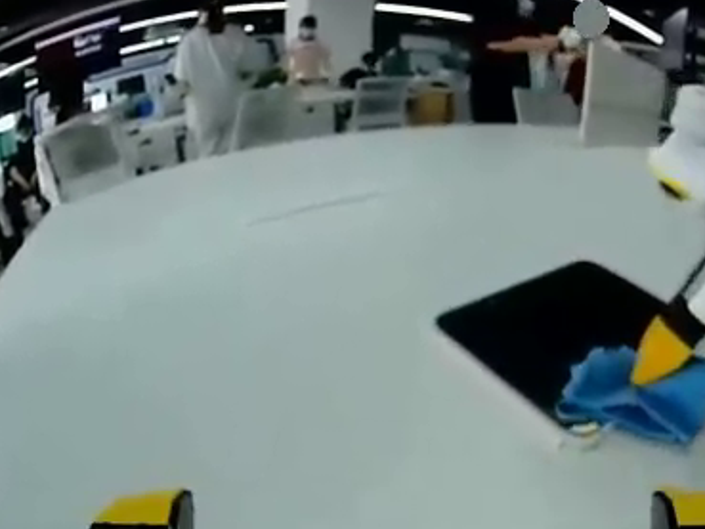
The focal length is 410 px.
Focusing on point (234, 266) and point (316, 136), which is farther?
point (316, 136)

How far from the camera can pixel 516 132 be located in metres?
1.327

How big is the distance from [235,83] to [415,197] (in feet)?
7.101

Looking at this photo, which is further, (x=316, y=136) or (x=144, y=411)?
(x=316, y=136)

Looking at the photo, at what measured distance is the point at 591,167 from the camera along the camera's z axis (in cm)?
87.9

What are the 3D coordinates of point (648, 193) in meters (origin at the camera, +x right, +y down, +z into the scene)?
(0.635, -0.179, 0.709)

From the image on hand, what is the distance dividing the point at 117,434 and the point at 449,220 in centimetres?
46.2

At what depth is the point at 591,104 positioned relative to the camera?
3.519ft

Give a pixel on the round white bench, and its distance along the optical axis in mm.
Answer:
(276, 365), 298 mm

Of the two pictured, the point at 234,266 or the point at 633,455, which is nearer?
the point at 633,455

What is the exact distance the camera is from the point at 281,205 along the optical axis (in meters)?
0.636

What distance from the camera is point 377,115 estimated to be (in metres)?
3.258

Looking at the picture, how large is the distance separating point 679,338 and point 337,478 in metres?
0.228

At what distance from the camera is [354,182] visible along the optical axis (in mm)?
731

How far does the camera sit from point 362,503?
190 millimetres

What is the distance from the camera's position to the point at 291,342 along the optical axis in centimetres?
32.3

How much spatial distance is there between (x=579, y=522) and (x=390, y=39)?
246.57 inches

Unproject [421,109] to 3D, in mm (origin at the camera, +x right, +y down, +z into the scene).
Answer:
(690, -1685, 4126)
